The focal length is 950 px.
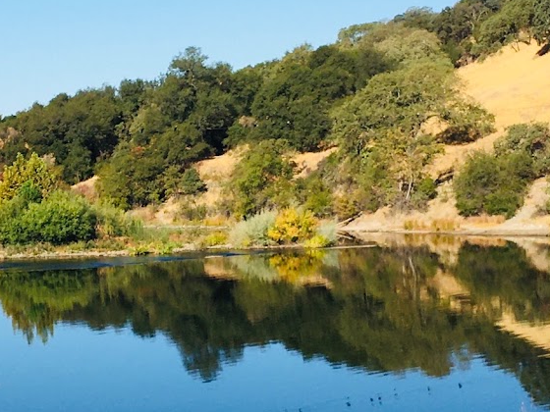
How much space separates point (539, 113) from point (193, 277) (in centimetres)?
3892

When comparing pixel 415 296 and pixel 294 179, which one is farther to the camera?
pixel 294 179

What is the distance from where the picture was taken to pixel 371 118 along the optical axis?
69.9 metres

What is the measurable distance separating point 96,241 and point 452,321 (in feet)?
103

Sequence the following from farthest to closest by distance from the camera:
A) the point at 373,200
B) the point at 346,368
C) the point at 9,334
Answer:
the point at 373,200 > the point at 9,334 > the point at 346,368

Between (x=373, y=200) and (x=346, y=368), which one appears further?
(x=373, y=200)

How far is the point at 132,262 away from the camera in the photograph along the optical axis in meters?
49.7

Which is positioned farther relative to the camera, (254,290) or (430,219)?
(430,219)

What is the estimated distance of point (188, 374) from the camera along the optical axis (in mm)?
23823

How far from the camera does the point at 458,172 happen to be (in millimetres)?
65476

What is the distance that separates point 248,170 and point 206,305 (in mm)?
34331

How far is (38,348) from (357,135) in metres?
45.2

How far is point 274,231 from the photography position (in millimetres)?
54652

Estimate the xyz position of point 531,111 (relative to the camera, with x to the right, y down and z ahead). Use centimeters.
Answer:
(1959, -725, 7310)

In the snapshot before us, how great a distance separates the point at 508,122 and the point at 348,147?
12543 mm

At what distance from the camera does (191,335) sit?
1141 inches

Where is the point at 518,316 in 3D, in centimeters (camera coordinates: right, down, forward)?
(733, 333, 2908)

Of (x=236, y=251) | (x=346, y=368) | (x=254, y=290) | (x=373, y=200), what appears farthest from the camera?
(x=373, y=200)

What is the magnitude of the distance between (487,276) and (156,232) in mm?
25963

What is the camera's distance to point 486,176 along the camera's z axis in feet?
196

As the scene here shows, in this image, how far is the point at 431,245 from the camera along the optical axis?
52.2 meters

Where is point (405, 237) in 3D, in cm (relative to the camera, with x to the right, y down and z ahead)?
(786, 192, 5784)

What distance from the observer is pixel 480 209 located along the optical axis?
59995 millimetres
